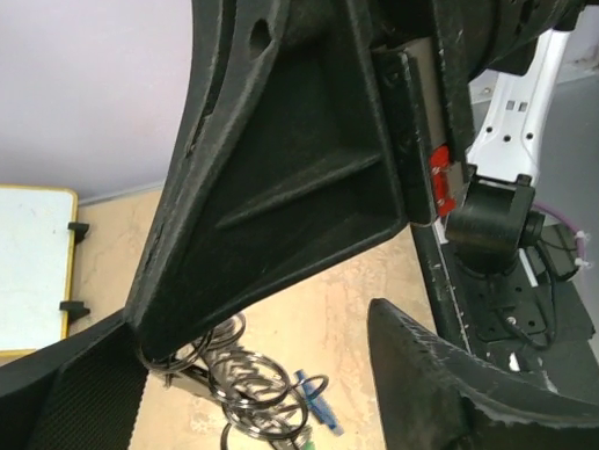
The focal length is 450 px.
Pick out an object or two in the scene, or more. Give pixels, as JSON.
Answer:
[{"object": "keyring", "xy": [254, 392]}]

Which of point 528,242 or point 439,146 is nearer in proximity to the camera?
point 439,146

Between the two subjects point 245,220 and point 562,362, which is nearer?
point 245,220

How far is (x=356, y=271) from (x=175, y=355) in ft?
1.533

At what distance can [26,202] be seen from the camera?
71.5 cm

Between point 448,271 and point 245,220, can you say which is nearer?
point 245,220

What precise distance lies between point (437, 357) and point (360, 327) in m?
0.449

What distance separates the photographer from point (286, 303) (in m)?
0.572

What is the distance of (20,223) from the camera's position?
685 millimetres

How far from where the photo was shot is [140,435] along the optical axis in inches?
20.47

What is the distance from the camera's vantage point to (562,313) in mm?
478

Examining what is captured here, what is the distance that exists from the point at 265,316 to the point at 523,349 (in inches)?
11.56

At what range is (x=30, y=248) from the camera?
0.663 meters

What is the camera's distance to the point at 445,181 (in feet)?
0.415

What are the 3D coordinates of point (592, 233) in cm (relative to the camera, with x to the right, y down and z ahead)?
(33.6, 1.0, 51.9)

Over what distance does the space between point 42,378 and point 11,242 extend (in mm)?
698

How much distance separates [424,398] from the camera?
0.093 metres

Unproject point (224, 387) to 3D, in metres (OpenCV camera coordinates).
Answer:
(-0.021, 0.046, 0.126)
